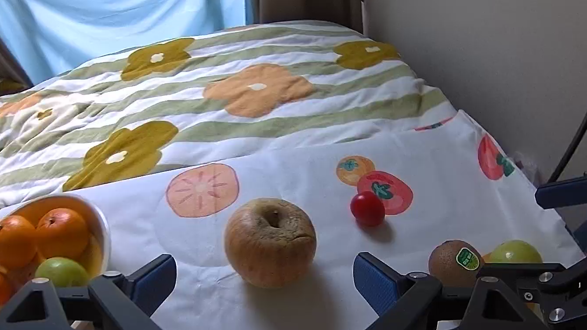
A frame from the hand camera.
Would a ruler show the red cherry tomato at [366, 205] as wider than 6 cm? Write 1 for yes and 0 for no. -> 0
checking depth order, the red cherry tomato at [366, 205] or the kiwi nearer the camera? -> the kiwi
